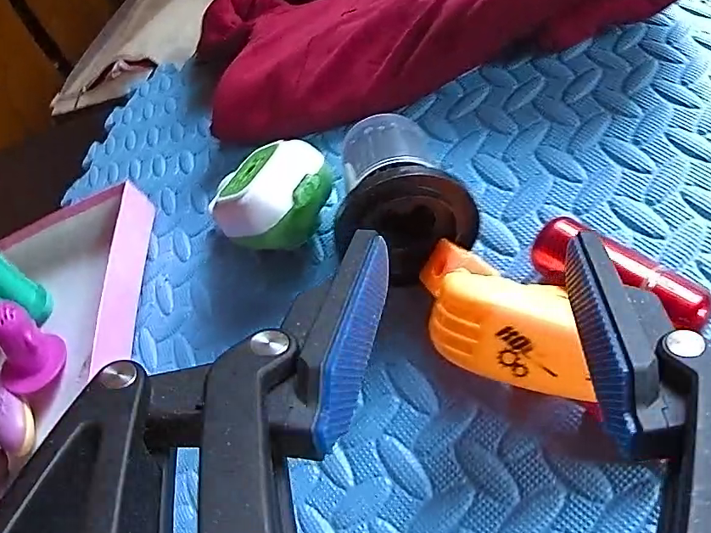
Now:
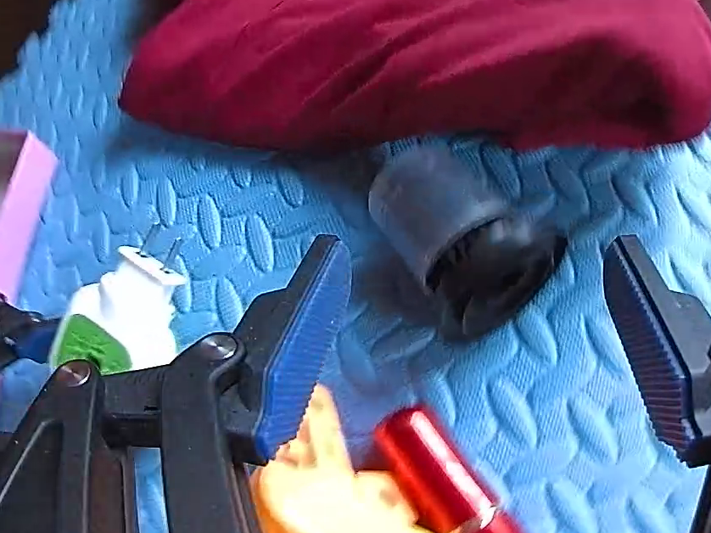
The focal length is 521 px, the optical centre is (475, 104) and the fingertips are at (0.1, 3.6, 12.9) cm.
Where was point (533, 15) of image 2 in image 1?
out of view
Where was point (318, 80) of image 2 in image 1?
[386, 50]
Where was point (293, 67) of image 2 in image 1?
[359, 51]
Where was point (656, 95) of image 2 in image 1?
out of view
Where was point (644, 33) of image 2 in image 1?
out of view
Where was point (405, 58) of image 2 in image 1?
[453, 2]
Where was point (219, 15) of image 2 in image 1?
[282, 44]
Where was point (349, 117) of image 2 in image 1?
[420, 66]
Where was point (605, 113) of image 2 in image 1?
out of view
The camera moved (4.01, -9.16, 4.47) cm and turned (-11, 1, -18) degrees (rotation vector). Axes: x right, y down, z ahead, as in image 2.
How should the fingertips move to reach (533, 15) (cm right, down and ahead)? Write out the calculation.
Match in image 1: out of view, so can't triangulate
Depth by eye ≈ 21.6 cm
Right of the camera = (x - centre x) * depth / focal length = (533 - 475) * 21.6 / 521 = 2.4 cm
Down from the camera = (y - centre y) * depth / focal length = (15 - 104) * 21.6 / 521 = -3.7 cm
Offset = (right, down, depth) - fingertips = (2.4, -3.7, 21.6) - (0.1, 3.6, 12.9) = (2.3, -7.3, 8.7) cm
Between the fingers? no
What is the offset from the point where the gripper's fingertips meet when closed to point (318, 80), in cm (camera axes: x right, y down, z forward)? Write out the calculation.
Match in image 1: (386, 50)
Lens distortion: small
Corrected for the turn = (386, 50) rotated by (11, -1, 18) degrees = (411, -81)
Disparity in y = -81 - 80 = -161 px
Pixels from centre = -81 - 104 = -185 px
Depth = (focal length * move down - pixels from centre * move ahead) / disparity = (521 * (-9.16) - (-185) * 4.47) / (-161) = (-4772.36 - (-826.95)) / (-161) = -3945.41 / (-161) = 24.5 cm
Right of the camera ≈ -7.6 cm
Down from the camera ≈ -1.2 cm
Offset = (right, down, depth) - fingertips = (-7.6, -1.2, 24.5) - (0.1, 3.6, 12.9) = (-7.7, -4.8, 11.6) cm
Between the fingers? no
